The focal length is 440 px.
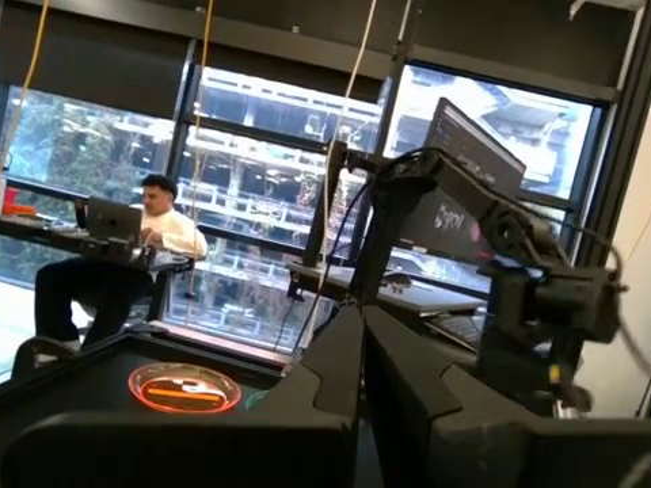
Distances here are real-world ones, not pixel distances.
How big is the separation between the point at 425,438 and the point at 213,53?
10.668ft

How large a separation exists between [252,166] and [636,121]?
258.6 centimetres

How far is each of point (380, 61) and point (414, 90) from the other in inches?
12.21

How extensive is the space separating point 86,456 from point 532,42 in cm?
350.0

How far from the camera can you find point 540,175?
10.441 feet

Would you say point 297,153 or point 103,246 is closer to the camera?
point 103,246

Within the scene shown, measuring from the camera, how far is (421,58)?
296.9cm

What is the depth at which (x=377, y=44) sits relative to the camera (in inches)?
117.72

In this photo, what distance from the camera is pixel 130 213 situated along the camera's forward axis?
6.913 feet

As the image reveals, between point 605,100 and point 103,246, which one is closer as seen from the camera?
point 103,246

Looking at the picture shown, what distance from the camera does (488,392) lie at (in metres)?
0.065

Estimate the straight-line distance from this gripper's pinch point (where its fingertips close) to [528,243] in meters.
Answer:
0.456

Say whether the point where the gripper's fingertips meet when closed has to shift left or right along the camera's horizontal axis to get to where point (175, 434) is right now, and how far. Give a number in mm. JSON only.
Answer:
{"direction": "left", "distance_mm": 20}

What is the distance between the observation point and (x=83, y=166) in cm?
298.9

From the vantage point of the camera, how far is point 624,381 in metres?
3.295

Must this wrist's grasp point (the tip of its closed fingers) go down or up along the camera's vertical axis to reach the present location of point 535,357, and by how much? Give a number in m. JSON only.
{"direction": "down", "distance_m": 0.104}

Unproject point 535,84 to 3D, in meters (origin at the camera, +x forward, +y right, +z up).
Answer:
(2.968, 1.407, 1.072)

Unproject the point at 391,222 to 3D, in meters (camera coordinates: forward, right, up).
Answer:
(0.732, 0.108, 0.035)

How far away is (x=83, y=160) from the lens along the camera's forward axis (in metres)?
2.984

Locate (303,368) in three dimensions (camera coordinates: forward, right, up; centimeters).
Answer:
(7.1, -0.4, -2.0)

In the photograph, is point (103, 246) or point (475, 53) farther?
point (475, 53)

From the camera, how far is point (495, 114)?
10.248 feet

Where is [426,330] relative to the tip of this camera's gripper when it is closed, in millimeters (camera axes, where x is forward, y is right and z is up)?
(1015, 249, -200)

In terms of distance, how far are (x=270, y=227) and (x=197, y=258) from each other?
668mm

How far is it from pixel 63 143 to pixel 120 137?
397 millimetres
